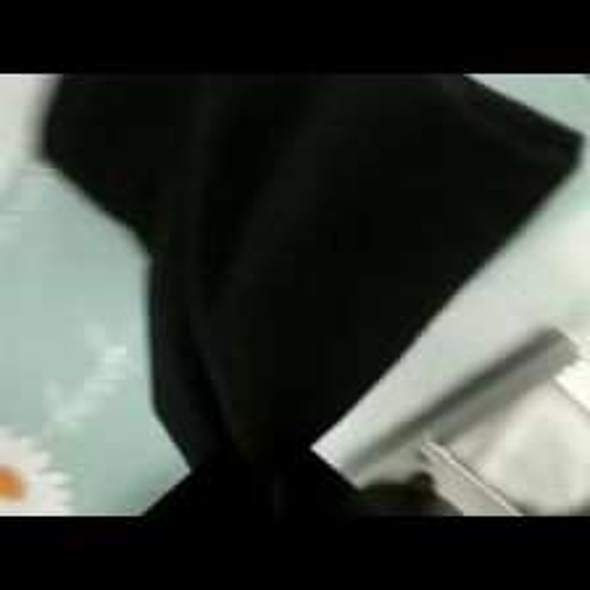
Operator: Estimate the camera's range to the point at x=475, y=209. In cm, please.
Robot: roughly 35.8 cm
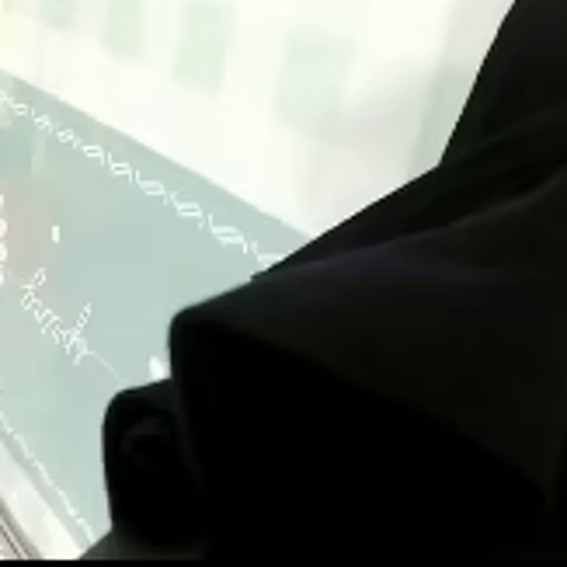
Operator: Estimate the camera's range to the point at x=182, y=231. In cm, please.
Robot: roughly 43.0 cm
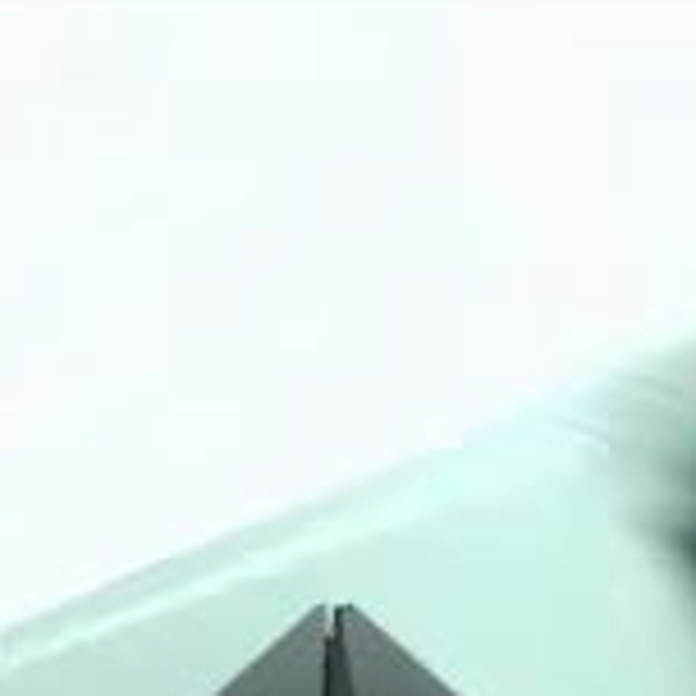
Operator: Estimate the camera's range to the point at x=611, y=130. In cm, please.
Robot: roughly 39.5 cm
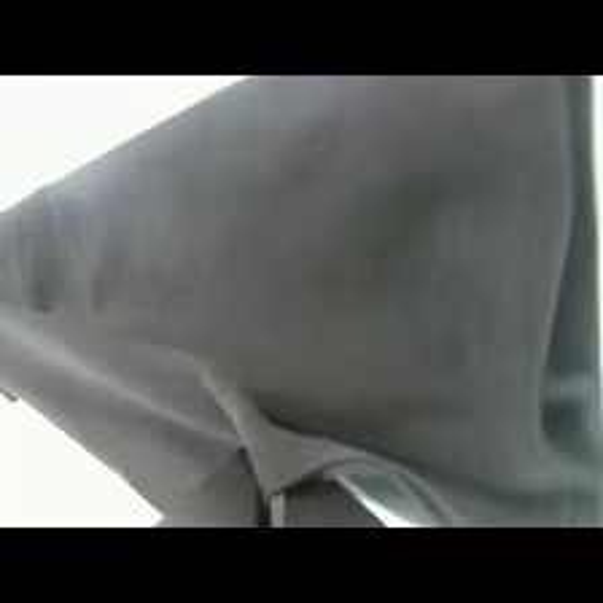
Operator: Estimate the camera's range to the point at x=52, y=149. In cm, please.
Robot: roughly 45.4 cm
